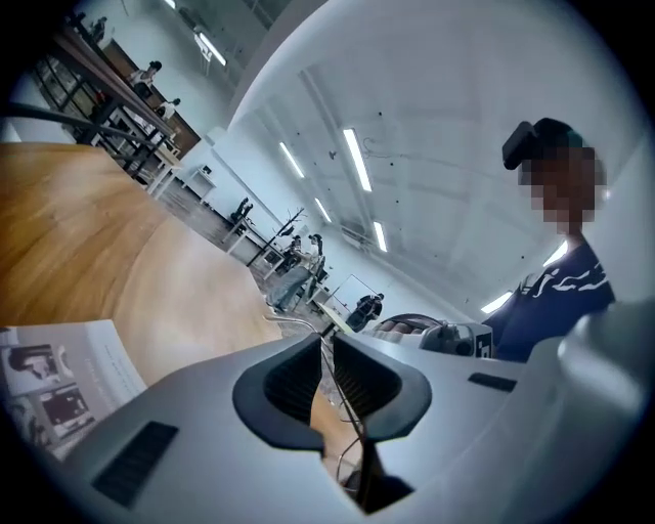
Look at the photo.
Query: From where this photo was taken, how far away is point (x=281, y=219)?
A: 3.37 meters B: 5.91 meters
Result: B
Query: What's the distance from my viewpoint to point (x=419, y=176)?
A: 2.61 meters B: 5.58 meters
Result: A
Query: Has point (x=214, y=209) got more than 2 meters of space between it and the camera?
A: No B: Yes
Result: B
